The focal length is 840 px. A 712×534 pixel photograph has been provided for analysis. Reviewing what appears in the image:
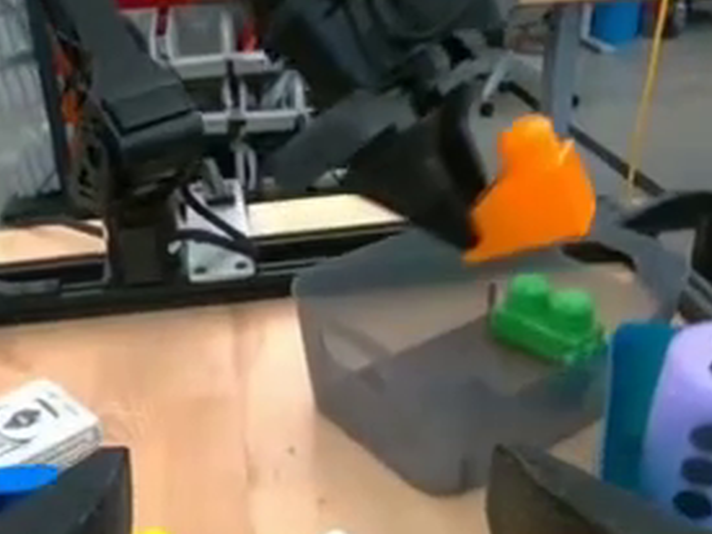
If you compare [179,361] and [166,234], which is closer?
[179,361]

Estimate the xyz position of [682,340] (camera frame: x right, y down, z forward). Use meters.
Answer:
(0.151, 0.036, 0.422)

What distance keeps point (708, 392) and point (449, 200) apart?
0.477 feet

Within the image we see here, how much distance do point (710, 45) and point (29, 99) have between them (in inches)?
126.64

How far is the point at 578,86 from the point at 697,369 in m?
3.565

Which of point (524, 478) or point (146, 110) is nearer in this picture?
point (524, 478)

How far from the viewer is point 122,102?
553 millimetres

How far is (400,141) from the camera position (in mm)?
406

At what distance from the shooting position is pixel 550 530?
9.0 cm

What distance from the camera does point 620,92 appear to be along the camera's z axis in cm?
373.1

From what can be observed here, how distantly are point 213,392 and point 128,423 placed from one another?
5.9cm

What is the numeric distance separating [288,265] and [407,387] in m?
0.253

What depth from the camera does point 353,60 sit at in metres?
0.422

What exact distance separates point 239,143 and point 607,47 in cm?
251.1

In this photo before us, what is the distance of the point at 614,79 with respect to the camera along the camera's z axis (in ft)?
12.740

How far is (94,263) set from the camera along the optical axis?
648mm

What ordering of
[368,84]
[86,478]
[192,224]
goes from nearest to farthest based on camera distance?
1. [86,478]
2. [368,84]
3. [192,224]

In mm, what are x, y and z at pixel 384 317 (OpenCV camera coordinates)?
(16, 33, 541)

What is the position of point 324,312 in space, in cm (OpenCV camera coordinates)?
(-1.8, 2.5, 45.4)

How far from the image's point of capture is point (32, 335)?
0.590m

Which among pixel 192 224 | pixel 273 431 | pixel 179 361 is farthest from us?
pixel 192 224

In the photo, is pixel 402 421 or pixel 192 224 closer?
pixel 402 421

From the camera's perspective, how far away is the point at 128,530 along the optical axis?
9.5 cm
